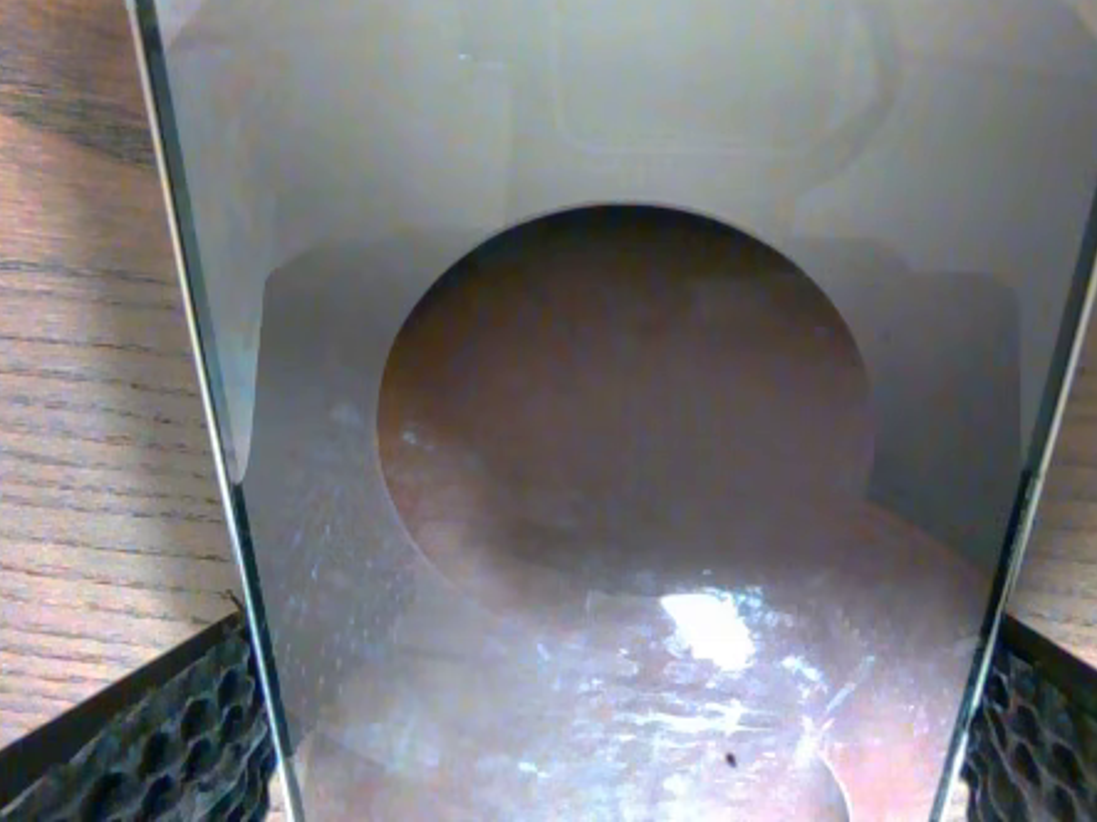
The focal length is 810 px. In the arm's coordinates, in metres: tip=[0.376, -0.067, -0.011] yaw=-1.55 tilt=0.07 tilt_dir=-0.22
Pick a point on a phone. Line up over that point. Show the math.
Phone: at (642, 201)
Going straight down, the gripper lands at: (594, 662)
Error right in the image ≈ 0.004 m
Error up in the image ≈ 0.055 m
Image right, in the arm's axes = (cos(yaw), sin(yaw)) = (cos(-1.55), sin(-1.55)) = (0.021, -1.000)
Image up, in the arm's axes = (-sin(yaw), cos(yaw)) = (1.000, 0.021)
Move = error right · image right + error up · image up = 0.004 · (0.021, -1.000) + 0.055 · (1.000, 0.021) = (0.055, -0.003) m
Target = tip + move = (0.376, -0.067) + (0.055, -0.003) = (0.431, -0.070) m
Distance to move = √(0.055² + (-0.003)²) = 0.055 m
Lined up already (within 0.02 m)? 0.055 ≥ 0.02, so no
